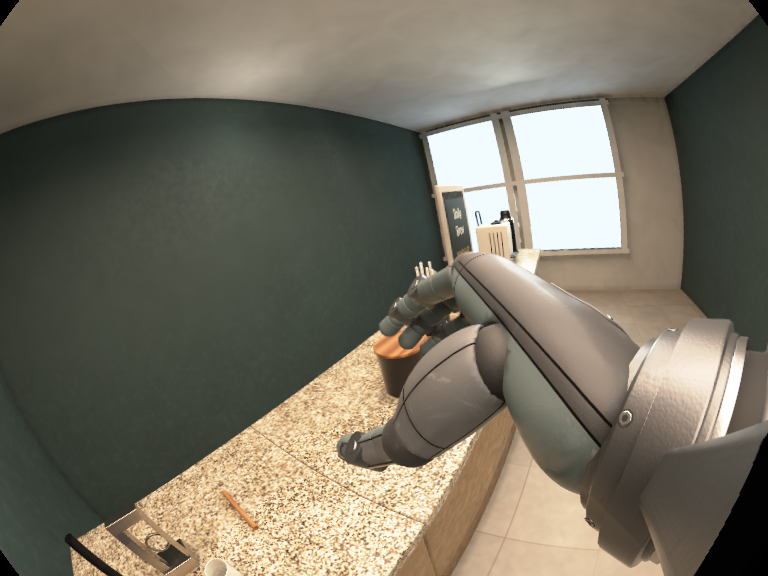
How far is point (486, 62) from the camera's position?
174.1 cm

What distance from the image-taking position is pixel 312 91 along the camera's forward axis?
1.91m

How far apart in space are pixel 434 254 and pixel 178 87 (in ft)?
12.56

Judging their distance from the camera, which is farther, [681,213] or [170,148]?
[681,213]

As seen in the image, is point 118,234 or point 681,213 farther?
point 681,213

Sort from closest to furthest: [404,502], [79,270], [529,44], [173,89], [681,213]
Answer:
1. [404,502]
2. [79,270]
3. [173,89]
4. [529,44]
5. [681,213]

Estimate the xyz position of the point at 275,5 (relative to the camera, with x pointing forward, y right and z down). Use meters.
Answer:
(0.782, -0.526, -1.368)

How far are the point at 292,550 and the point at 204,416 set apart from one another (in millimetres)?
1506

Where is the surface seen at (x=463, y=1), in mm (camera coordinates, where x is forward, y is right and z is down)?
(940, 450, -1622)

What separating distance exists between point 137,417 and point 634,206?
17.779 feet

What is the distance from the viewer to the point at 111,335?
3.387 feet

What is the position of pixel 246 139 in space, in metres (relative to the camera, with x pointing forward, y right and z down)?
(1.743, -1.044, -1.128)

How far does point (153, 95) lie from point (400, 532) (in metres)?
2.40

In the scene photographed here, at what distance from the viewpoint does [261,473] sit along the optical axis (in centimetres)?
63.9

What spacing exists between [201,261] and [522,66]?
307.9cm

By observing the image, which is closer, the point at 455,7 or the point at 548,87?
the point at 455,7

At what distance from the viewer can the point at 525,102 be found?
2.78 m

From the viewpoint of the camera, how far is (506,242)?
2.20m

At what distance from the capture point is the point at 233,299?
5.689ft

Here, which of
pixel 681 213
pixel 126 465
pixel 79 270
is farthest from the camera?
pixel 681 213

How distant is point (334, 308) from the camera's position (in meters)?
2.53

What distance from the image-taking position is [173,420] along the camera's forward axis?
1292 millimetres

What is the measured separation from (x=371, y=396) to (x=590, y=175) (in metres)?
3.74
